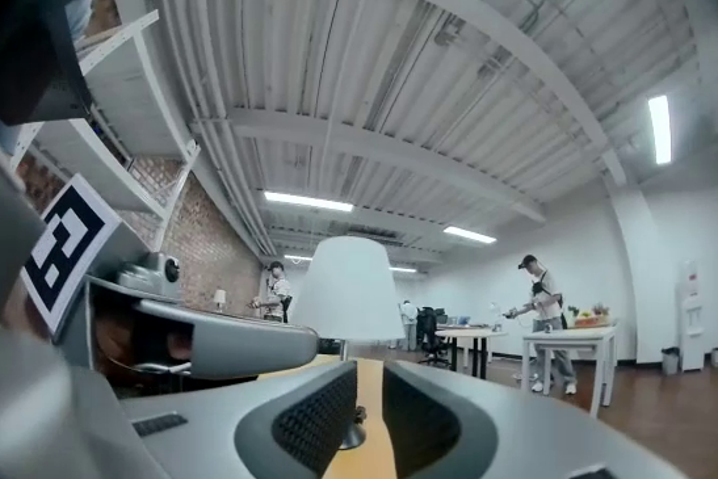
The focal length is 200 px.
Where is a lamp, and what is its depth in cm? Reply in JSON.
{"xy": [344, 294], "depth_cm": 28.9}
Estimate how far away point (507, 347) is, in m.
3.290
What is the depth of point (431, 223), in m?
3.884
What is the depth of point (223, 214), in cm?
252.8
